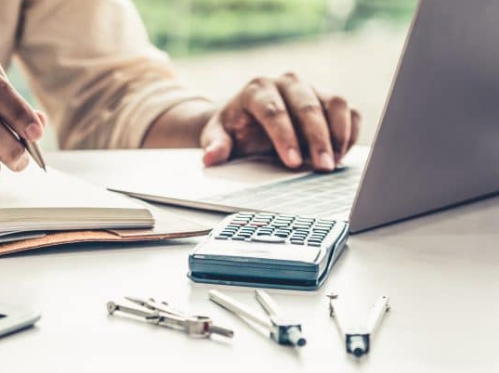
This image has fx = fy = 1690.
[request] Distance from the calculator at (270, 250) to point (265, 97)? Answer in centimetres.
[reply] 33.4
[request] Which is closer: the calculator at (270, 250), point (265, 97)?
[reply] calculator at (270, 250)
[request] From the camera, how far is point (63, 225)? Answer in centimetres.
[reply] 96.5
[request] I'd like the distance from the camera to point (97, 245). Answer in centimetres.
[reply] 96.0
[request] What distance is point (95, 227) from the camera at? Answer in centimetres.
[reply] 97.0
